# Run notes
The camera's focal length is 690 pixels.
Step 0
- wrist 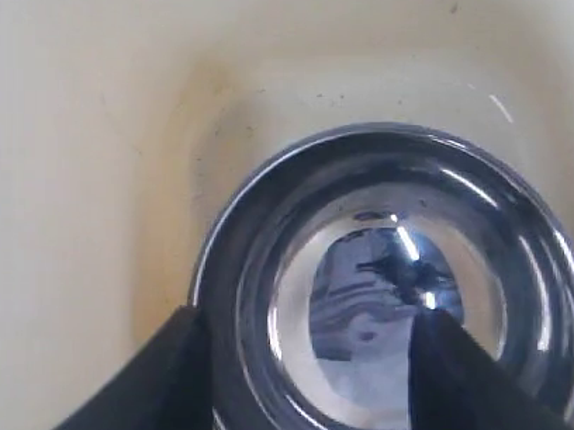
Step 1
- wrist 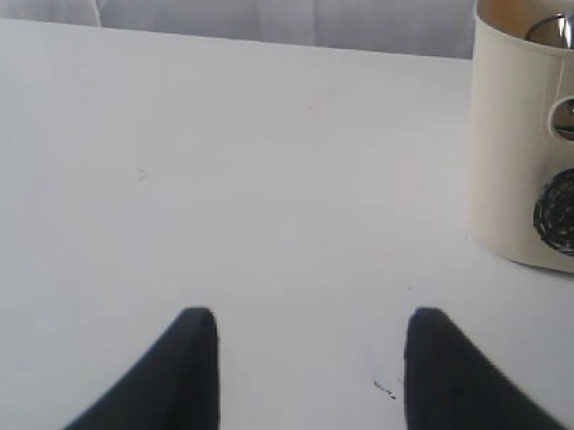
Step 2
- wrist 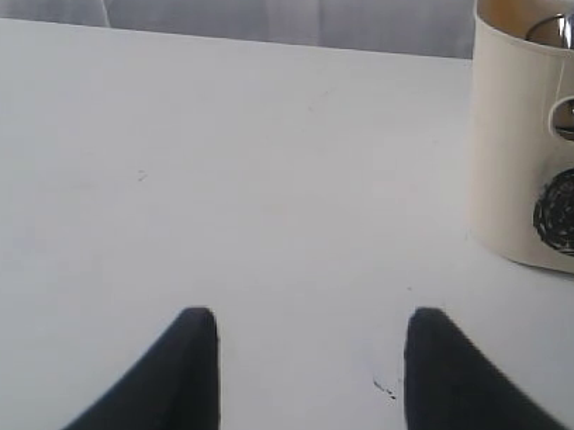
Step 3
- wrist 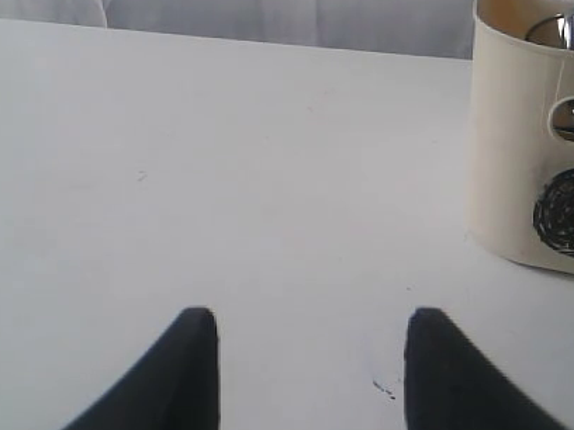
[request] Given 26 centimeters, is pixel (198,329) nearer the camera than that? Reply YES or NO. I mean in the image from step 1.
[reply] YES.
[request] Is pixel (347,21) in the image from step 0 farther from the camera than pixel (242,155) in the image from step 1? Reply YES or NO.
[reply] NO.
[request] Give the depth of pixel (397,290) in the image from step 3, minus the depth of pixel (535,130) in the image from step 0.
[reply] 16.2 centimeters.
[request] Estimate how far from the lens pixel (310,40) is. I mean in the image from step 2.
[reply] 81.7 centimeters.
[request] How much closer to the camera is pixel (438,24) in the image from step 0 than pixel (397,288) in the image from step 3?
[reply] 17.8 centimeters.
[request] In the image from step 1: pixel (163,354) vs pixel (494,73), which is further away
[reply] Pixel (494,73).
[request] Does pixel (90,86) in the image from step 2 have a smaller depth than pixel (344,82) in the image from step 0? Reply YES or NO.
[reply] NO.
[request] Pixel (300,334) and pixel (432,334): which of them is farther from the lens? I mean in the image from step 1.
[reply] Pixel (300,334).
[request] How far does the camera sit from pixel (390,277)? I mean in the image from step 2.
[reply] 44.6 centimeters.
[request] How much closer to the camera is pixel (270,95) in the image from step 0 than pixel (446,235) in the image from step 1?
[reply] 19.2 centimeters.
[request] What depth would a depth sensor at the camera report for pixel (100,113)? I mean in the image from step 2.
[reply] 64.3 centimeters.
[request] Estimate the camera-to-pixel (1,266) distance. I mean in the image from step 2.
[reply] 45.6 centimeters.
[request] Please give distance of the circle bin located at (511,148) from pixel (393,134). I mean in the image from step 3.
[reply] 19.9 centimeters.
